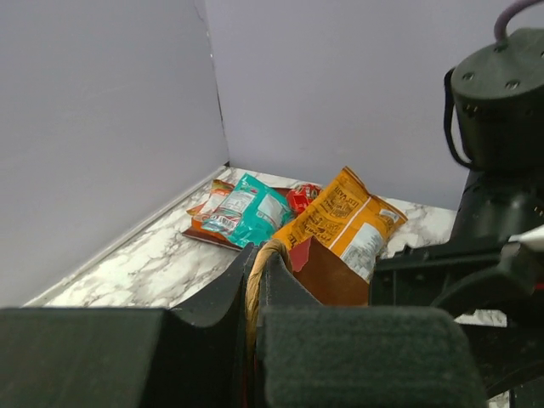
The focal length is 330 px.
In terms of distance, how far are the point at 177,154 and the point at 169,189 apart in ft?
0.30

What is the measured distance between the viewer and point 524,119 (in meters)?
0.18

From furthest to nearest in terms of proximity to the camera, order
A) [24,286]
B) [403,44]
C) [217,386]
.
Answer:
[403,44]
[24,286]
[217,386]

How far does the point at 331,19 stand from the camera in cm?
70.0

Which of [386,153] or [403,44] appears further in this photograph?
[386,153]

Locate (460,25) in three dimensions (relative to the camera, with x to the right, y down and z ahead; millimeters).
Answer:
(337, -333, 600)

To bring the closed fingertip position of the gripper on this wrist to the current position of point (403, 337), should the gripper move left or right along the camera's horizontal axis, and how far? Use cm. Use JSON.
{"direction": "right", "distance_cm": 1.9}

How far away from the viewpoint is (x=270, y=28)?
772mm

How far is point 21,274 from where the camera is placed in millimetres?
576

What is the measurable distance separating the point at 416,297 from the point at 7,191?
2.032 feet

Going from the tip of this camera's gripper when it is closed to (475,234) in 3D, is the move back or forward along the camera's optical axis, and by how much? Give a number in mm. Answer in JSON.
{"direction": "forward", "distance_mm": 61}

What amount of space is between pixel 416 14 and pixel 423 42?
5.3cm

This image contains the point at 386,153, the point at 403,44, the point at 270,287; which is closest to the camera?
the point at 270,287

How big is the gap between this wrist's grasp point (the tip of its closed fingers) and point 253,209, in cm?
49.7

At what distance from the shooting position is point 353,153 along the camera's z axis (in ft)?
2.73

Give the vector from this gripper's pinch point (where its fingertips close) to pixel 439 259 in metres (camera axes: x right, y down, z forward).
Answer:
(0.106, 0.012, 0.050)

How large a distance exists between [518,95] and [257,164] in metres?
0.85

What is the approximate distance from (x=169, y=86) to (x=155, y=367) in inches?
33.21

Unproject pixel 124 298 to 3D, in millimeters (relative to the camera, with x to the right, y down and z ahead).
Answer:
(-265, 158, 582)

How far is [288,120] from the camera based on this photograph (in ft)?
2.87

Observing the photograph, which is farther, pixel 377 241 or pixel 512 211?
pixel 377 241

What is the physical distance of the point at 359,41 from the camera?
0.69m

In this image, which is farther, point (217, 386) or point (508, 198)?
point (508, 198)

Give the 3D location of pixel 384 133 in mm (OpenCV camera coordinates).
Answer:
(253, -172, 768)

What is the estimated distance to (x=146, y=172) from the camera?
773 millimetres

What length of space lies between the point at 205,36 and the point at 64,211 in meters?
0.55

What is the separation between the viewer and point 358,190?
0.70m
